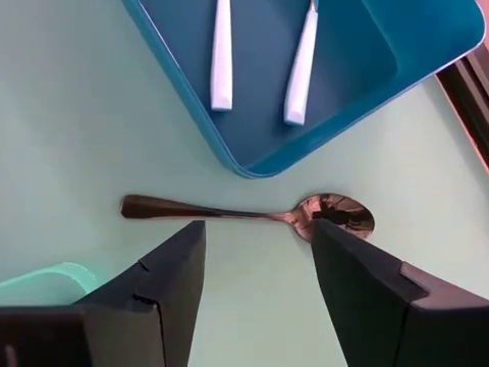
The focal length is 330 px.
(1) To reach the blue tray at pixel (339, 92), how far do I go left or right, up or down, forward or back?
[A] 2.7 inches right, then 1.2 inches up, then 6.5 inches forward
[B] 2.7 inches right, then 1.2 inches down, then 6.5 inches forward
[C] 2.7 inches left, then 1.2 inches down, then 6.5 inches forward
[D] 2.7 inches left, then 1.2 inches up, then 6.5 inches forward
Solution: [A] 2.7 inches right, then 1.2 inches up, then 6.5 inches forward
